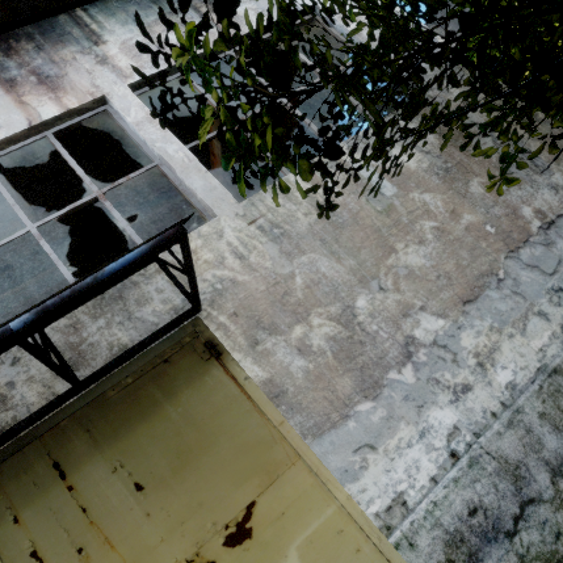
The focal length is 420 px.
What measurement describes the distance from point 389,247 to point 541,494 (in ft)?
10.7

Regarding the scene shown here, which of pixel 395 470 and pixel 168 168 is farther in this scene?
pixel 168 168

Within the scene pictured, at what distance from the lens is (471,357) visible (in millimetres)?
4804

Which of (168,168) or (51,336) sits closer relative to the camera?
(51,336)

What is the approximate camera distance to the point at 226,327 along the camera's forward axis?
186 inches

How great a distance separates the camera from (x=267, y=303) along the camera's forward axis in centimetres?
493

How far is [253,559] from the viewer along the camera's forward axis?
356cm

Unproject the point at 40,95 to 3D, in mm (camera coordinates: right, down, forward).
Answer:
(-3354, -2536, 6275)

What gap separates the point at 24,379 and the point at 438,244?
16.8 feet

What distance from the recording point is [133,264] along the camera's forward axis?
3.36 m

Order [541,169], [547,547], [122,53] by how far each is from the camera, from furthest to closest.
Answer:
[122,53] > [541,169] > [547,547]

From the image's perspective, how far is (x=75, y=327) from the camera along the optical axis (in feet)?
15.0

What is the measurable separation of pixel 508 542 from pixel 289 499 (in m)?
2.22

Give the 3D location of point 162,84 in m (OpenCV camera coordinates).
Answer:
(-1.00, -1.63, 3.80)

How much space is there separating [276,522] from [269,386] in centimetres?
135

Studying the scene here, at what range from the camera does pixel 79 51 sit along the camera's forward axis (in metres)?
6.79

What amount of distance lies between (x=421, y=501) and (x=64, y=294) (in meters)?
3.76

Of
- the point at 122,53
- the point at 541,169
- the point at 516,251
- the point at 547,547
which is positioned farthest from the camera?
the point at 122,53

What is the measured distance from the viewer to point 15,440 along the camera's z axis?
3.92m

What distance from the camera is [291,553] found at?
361 centimetres

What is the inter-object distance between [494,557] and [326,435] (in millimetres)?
1980

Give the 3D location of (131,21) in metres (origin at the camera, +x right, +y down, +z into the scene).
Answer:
(-2.36, -4.04, 7.26)

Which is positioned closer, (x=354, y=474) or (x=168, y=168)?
(x=354, y=474)
